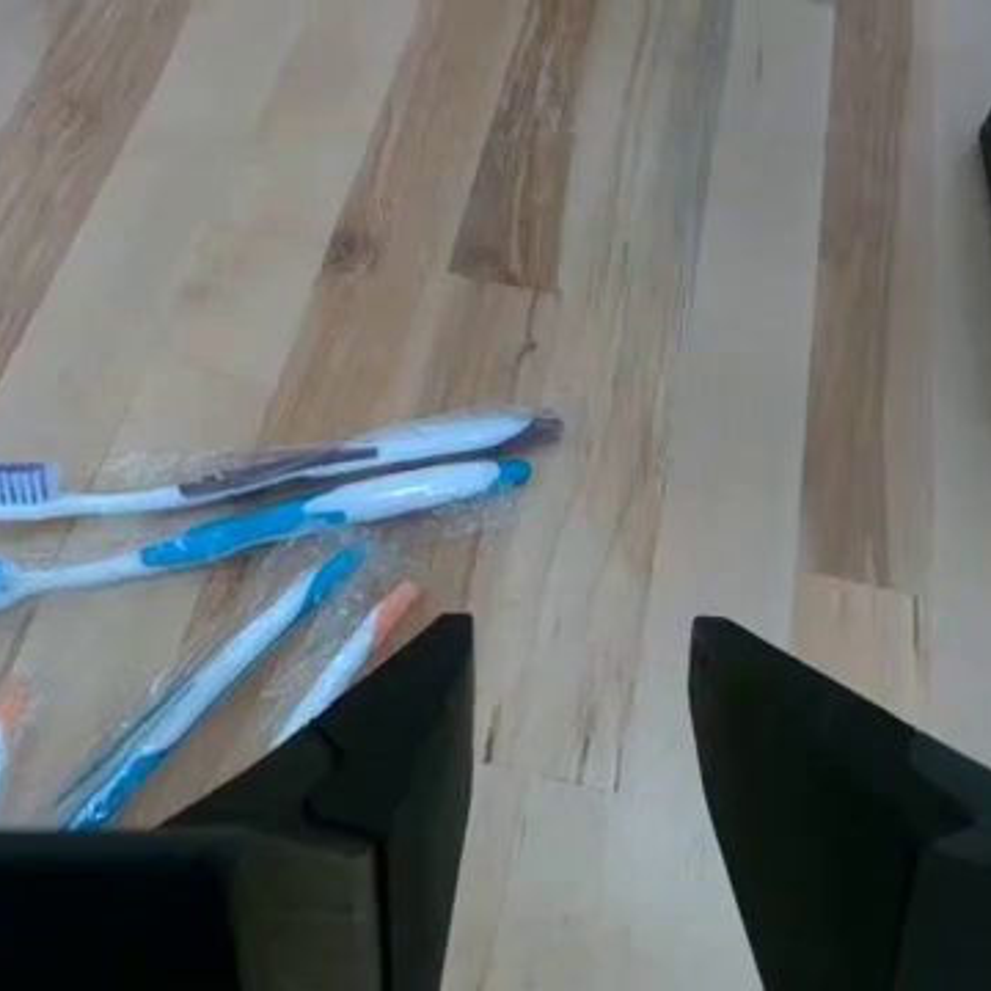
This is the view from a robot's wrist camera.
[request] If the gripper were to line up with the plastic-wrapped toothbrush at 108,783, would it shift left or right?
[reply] left
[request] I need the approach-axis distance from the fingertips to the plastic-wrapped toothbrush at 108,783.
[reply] 0.097m
